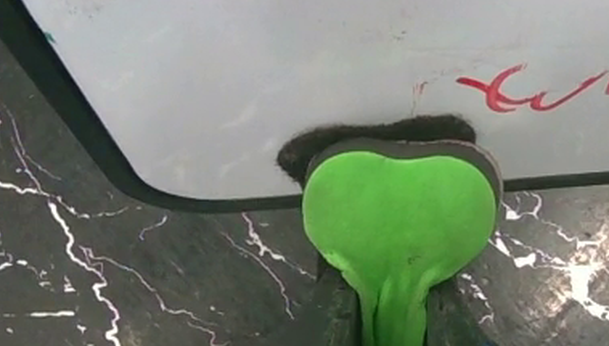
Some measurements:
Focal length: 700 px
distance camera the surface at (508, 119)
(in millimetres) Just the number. 126
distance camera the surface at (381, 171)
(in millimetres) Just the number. 120
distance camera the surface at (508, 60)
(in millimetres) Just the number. 109
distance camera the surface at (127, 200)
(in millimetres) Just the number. 269
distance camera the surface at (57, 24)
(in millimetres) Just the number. 100
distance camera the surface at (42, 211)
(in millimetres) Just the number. 276
